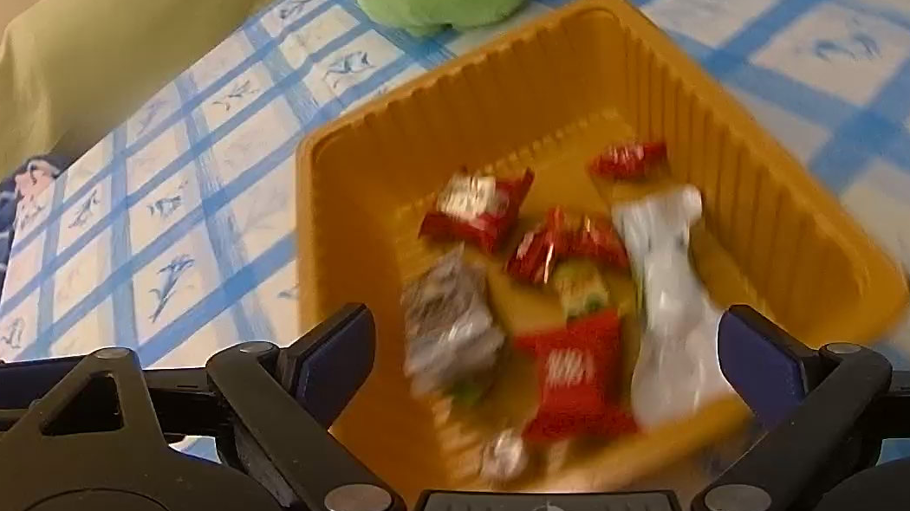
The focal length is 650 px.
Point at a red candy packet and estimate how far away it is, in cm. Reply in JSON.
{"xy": [478, 207], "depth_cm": 34.0}
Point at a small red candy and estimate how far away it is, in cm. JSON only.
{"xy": [627, 159], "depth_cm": 34.6}
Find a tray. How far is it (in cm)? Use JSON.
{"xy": [589, 78], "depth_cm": 39.9}
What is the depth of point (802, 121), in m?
0.350
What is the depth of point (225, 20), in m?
1.413
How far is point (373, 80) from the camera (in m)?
0.545
